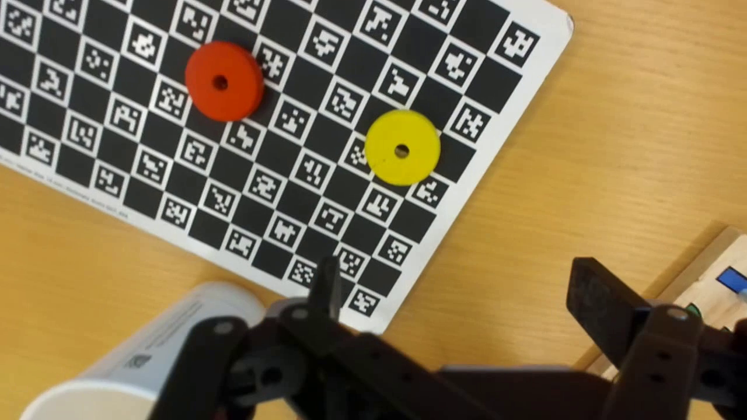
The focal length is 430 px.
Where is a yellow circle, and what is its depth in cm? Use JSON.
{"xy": [403, 143], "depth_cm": 20.7}
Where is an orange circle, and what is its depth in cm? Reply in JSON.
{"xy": [224, 80], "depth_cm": 20.9}
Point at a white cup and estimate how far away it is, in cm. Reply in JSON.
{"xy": [112, 392], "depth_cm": 17.2}
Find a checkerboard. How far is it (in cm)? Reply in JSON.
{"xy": [255, 190], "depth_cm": 23.4}
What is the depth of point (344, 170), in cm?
22.5
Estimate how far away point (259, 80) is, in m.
0.205
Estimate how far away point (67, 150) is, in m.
0.235
